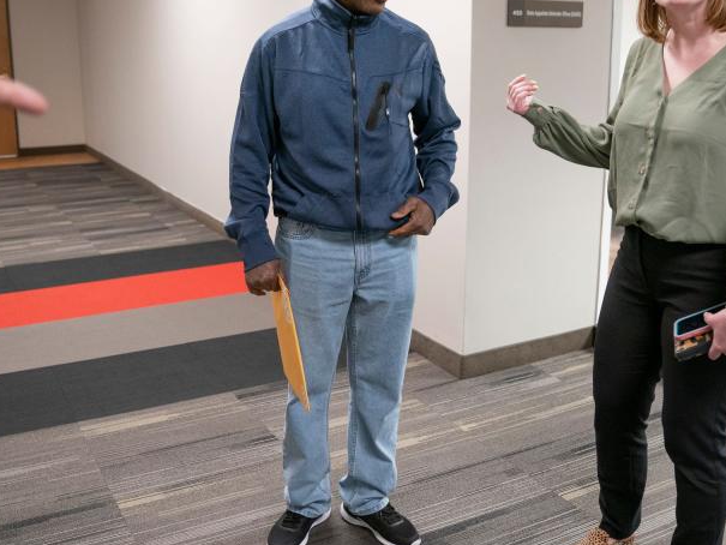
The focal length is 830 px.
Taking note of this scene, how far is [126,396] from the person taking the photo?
3161 mm

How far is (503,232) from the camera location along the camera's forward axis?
3257 mm

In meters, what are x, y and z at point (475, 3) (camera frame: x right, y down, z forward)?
(0.41, -0.97, 2.98)

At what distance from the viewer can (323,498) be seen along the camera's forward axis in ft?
7.22

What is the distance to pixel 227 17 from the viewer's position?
5.17 meters

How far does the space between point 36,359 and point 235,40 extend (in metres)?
2.43

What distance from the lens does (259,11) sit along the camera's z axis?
4701mm

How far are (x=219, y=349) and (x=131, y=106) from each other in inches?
182

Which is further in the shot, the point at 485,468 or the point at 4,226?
the point at 4,226

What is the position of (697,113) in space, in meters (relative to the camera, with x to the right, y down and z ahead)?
(0.65, -0.31, 1.62)

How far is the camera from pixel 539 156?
3.26m

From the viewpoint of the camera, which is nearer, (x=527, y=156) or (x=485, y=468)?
(x=485, y=468)

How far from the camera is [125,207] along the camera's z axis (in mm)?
6742

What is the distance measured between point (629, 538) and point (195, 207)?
15.1 feet

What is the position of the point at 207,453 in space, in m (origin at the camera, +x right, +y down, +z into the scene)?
(-0.51, 0.58, 2.72)

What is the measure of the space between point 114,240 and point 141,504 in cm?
355

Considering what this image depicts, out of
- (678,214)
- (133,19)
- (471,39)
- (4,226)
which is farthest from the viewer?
(133,19)

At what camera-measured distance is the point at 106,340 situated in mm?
3773

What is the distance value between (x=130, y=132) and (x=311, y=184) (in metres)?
6.31

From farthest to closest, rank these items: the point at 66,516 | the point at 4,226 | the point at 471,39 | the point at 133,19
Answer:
the point at 133,19 > the point at 4,226 > the point at 471,39 > the point at 66,516

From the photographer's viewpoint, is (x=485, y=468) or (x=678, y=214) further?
(x=485, y=468)

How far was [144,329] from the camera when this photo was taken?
392cm

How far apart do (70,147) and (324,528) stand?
8.31 meters
